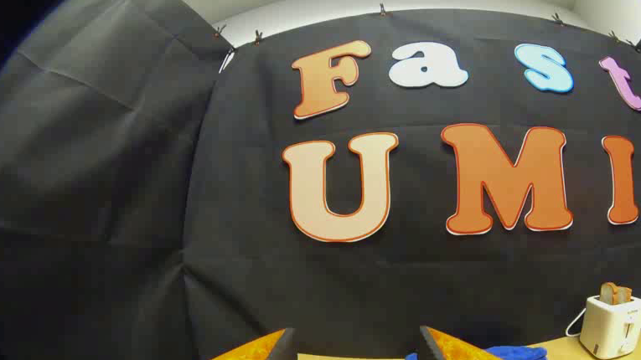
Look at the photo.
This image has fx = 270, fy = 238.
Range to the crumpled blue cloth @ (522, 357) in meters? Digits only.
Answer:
0.352
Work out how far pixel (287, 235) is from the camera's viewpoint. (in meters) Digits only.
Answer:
0.660
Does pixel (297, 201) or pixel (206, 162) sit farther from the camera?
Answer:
pixel (206, 162)
